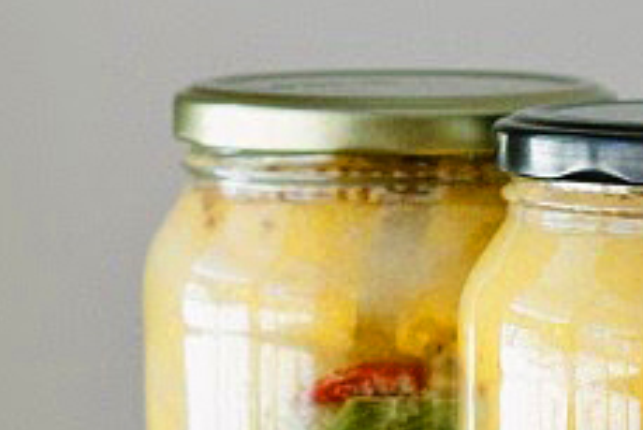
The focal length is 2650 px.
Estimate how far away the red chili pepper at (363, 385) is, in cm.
55.5
